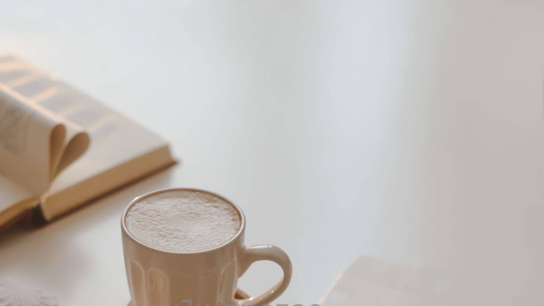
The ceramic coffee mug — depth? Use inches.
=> 25.6
